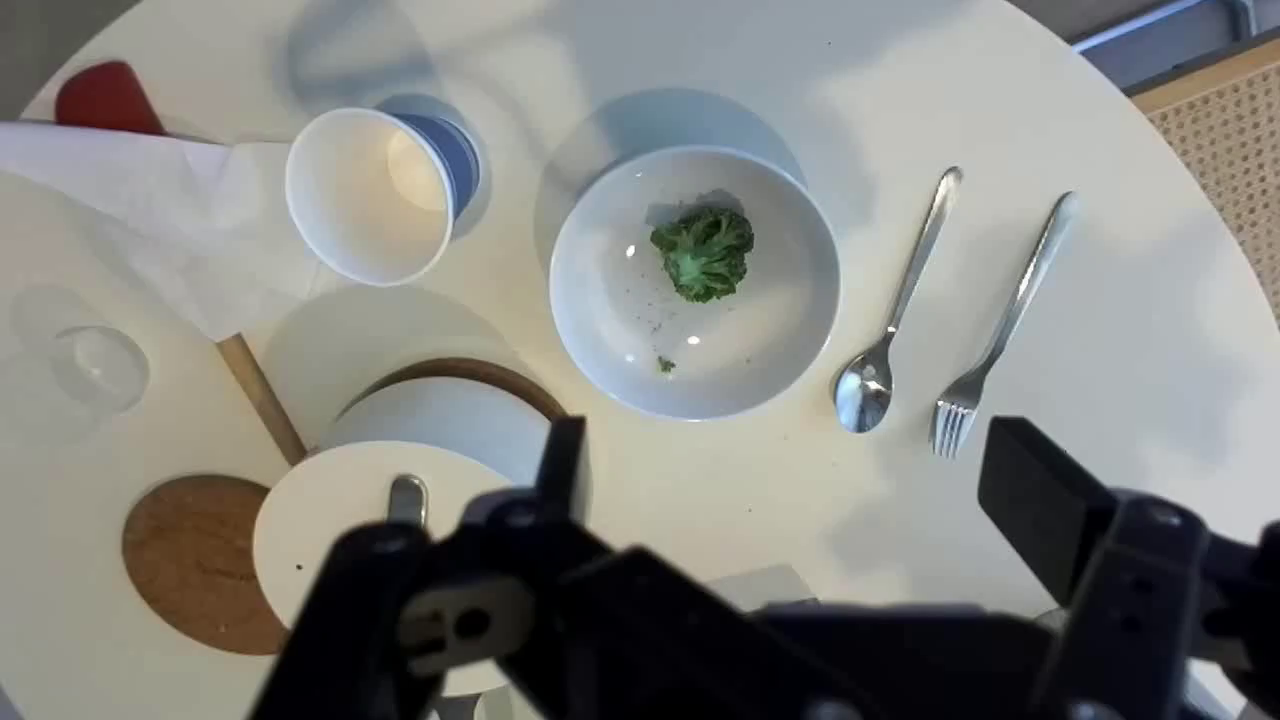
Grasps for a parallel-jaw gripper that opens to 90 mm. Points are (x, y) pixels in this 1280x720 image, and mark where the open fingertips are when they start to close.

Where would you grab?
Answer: [[820, 381], [899, 401]]

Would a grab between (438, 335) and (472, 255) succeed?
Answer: No

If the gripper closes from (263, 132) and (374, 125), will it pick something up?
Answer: No

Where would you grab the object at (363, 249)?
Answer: [[410, 172], [492, 165]]

